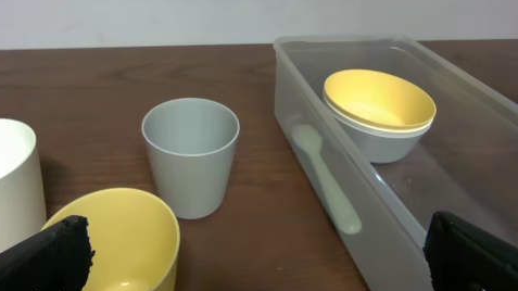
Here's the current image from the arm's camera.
In the real scene, the yellow cup @ [118, 242] and the grey cup @ [190, 155] are separated by 74 mm, point to point.
The grey cup @ [190, 155] is roughly 67 mm across.
In this image, the depth of the yellow cup @ [118, 242] is roughly 234 mm.
